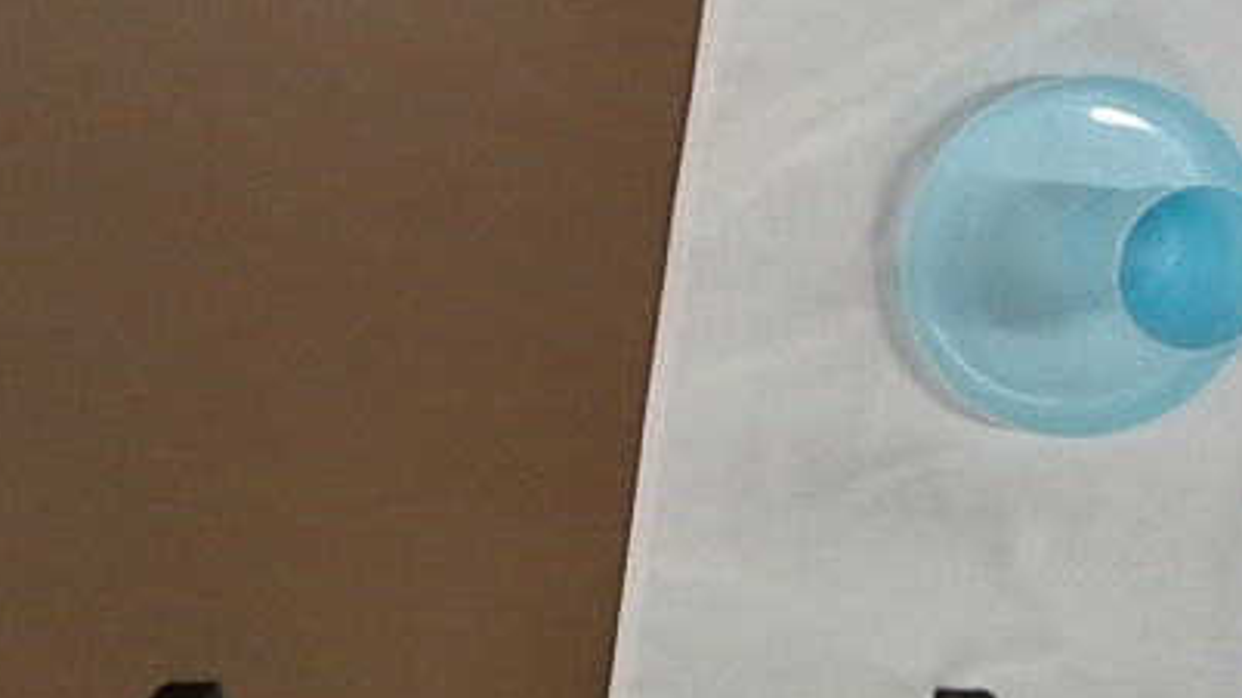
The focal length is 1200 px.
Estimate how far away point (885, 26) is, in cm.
59.2
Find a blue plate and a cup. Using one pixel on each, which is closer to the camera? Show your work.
Blue plate: pixel (1036, 387), depth ≈ 62.0 cm
Cup: pixel (1194, 257), depth ≈ 53.8 cm
Depths: 53.8 < 62.0
Closer: cup
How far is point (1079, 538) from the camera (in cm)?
64.1
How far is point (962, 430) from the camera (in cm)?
63.0
